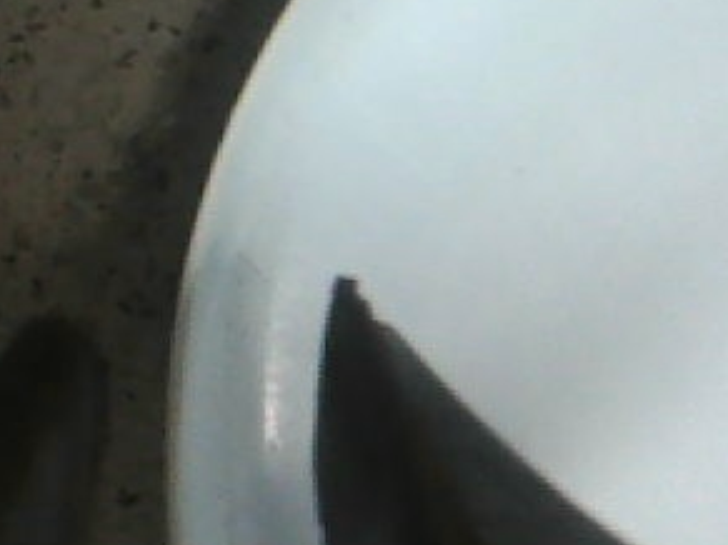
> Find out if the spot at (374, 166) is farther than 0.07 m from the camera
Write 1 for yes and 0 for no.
1
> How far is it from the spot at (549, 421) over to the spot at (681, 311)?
Roughly 0.024 m.
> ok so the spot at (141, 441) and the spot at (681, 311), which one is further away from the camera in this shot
Farther: the spot at (681, 311)
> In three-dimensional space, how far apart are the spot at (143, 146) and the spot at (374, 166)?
That's roughly 0.028 m.
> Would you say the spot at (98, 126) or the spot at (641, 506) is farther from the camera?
The spot at (641, 506) is deeper.
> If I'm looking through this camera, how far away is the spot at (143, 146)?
I'd estimate 0.147 m.
